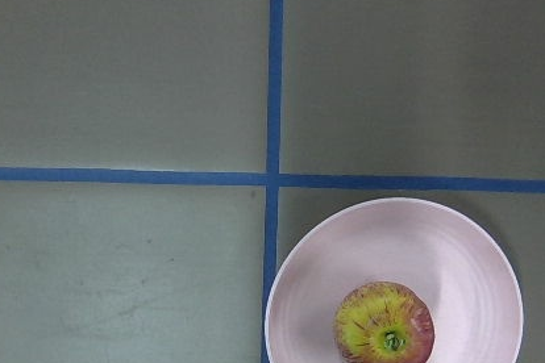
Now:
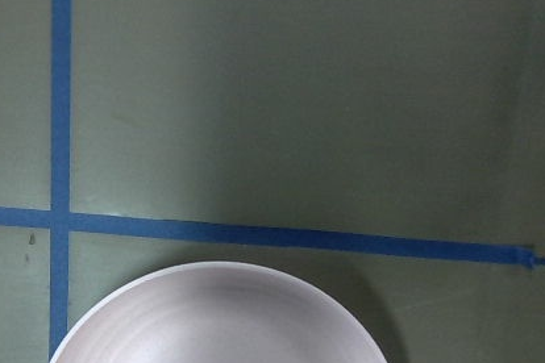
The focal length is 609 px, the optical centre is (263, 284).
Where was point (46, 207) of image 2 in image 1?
[263, 171]
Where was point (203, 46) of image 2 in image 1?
[371, 55]
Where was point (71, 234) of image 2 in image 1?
[280, 189]
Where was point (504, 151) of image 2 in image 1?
out of view
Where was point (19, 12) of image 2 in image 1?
[247, 39]
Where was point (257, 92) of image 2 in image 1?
[408, 84]
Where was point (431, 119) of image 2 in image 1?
[527, 95]
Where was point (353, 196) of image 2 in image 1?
[475, 151]
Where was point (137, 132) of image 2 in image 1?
[326, 115]
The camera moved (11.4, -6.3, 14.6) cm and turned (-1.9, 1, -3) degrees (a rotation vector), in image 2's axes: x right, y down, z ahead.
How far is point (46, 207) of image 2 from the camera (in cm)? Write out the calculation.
Match in image 1: (263, 171)
Lens distortion: small
Corrected for the turn = (263, 171) rotated by (1.9, -1, 3) degrees = (259, 150)
Disparity in x = 259 - 46 = 213 px
Pixels from centre = 259 - 263 = -4 px
Depth = (focal length * move right - pixels from centre * move ahead) / disparity = (609 * 11.4 - (-4) * 14.6) / 213 = (6942.6 - (-58.4)) / 213 = 7001 / 213 = 32.9 cm
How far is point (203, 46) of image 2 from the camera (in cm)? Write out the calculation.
Match in image 1: (371, 55)
Lens distortion: small
Corrected for the turn = (371, 55) rotated by (1.9, -1, 3) degrees = (374, 38)
Disparity in x = 374 - 203 = 171 px
Pixels from centre = 374 - 263 = 111 px
Depth = (focal length * move right - pixels from centre * move ahead) / disparity = (609 * 11.4 - 111 * 14.6) / 171 = (6942.6 - 1620.6) / 171 = 5322 / 171 = 31.1 cm
